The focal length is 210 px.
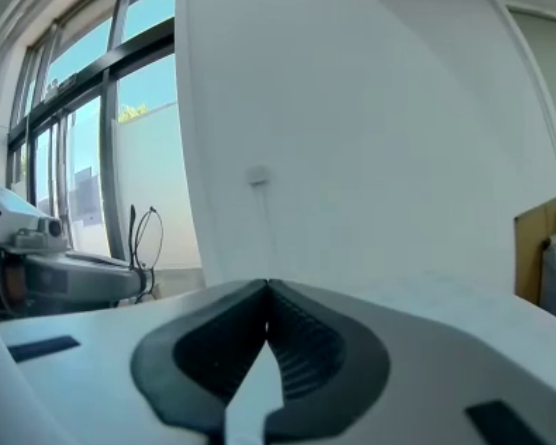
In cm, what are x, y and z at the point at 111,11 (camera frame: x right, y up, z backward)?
(-191.2, 224.5, -125.7)

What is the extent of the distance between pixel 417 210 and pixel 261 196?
0.741 meters

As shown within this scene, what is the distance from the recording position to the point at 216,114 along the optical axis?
0.970 metres

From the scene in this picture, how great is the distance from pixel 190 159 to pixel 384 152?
3.131 feet

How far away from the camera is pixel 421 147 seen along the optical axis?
2.807ft

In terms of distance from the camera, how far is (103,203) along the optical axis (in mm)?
1465

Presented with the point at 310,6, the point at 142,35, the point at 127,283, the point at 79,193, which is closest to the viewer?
the point at 127,283

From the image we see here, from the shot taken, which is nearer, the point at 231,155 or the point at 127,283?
the point at 127,283

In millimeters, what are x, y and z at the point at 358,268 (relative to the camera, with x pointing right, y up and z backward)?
(371, -221, -976)

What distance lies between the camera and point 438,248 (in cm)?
91.2

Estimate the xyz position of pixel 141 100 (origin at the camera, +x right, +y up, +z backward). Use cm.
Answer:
(-113.0, 94.9, -136.2)

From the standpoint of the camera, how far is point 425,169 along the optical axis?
0.869 meters

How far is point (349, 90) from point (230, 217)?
852 mm

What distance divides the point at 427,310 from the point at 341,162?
675 mm

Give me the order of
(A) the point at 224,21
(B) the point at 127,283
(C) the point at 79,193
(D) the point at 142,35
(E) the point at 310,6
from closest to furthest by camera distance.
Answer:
(B) the point at 127,283 < (E) the point at 310,6 < (A) the point at 224,21 < (D) the point at 142,35 < (C) the point at 79,193

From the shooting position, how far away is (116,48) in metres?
1.235

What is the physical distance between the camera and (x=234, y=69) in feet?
3.025

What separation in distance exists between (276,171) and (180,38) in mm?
1055

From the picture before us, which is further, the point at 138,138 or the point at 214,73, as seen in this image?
the point at 138,138

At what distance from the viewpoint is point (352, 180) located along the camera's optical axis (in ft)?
3.034

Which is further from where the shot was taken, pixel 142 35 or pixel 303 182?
pixel 142 35

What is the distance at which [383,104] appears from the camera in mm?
851

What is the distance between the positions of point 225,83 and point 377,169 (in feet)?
2.901
